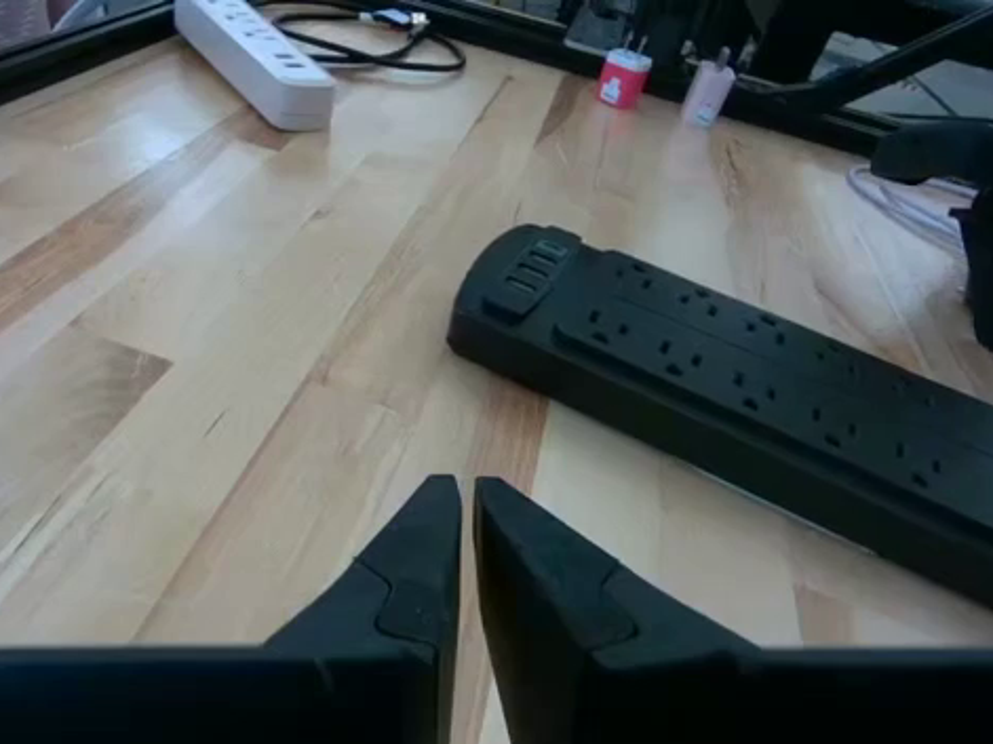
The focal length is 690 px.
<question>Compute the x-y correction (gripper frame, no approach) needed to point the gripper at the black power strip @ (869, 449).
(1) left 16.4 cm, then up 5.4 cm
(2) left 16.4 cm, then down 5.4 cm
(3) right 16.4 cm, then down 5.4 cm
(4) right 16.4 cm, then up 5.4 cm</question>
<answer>(3) right 16.4 cm, then down 5.4 cm</answer>
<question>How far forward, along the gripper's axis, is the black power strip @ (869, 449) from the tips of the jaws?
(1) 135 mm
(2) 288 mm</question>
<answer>(1) 135 mm</answer>
